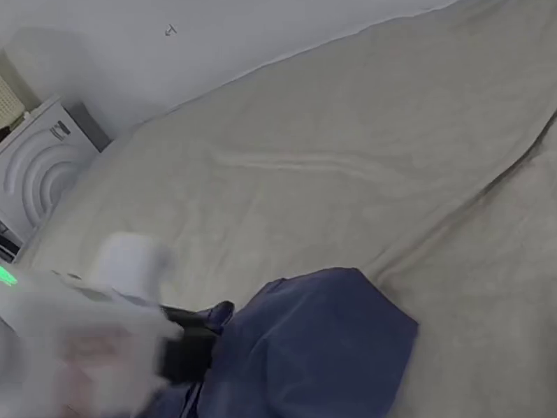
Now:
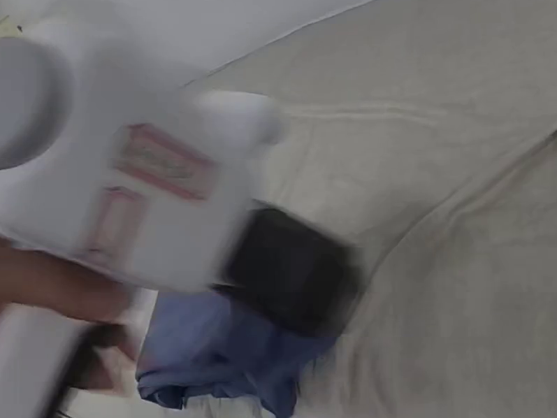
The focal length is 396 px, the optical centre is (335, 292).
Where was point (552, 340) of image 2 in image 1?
[470, 402]
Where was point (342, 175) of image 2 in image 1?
[280, 230]
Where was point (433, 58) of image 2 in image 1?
[376, 107]
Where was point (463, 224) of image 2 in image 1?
[389, 284]
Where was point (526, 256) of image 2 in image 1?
[448, 317]
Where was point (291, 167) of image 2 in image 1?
[234, 218]
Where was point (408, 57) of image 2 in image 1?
[352, 106]
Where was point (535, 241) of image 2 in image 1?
[458, 302]
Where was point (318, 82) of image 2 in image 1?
[266, 129]
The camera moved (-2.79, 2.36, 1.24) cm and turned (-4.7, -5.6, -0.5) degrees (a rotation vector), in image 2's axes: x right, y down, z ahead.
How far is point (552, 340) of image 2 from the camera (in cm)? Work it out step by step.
Match in image 1: (470, 402)
Lens distortion: too large to triangulate
Depth ~ 23.5 cm
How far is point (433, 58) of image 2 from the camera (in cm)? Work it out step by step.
Match in image 1: (376, 107)
Lens distortion: too large to triangulate
Depth ~ 50.8 cm
